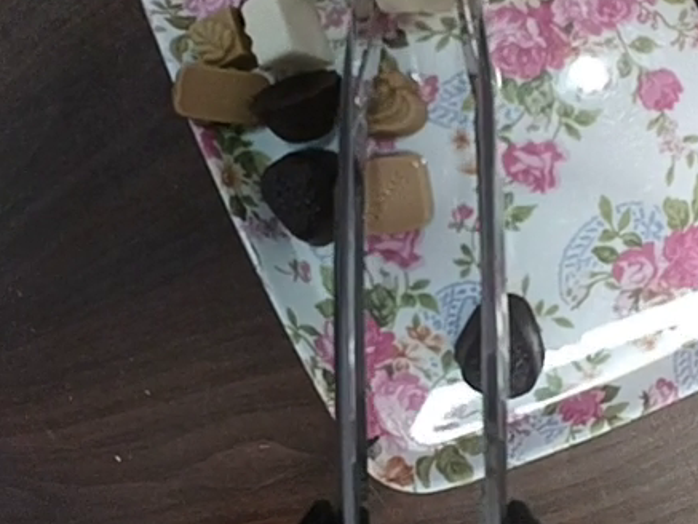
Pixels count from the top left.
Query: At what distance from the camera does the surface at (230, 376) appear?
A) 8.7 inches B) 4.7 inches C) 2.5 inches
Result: A
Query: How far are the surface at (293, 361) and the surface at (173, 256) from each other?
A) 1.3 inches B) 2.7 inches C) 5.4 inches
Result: B
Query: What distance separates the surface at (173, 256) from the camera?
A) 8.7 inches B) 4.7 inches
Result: A
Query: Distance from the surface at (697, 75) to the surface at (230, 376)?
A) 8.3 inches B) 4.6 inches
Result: A
